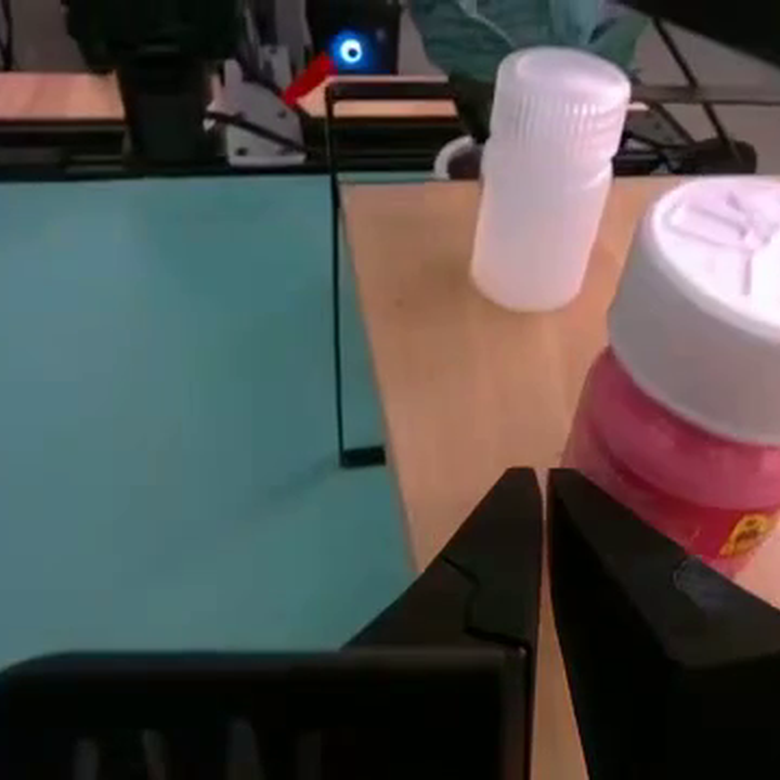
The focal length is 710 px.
Q: Point to the pink bottle.
A: 733,388
Q: Could you tell me whether the white bottle at 544,180 would fit into a gap 2 cm wide?
A: No
